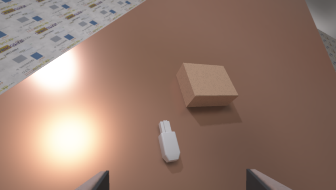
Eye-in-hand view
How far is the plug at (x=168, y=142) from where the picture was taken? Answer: 18.7 cm
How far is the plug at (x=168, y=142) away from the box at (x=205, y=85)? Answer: 9.6 cm
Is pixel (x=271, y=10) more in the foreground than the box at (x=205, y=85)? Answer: no
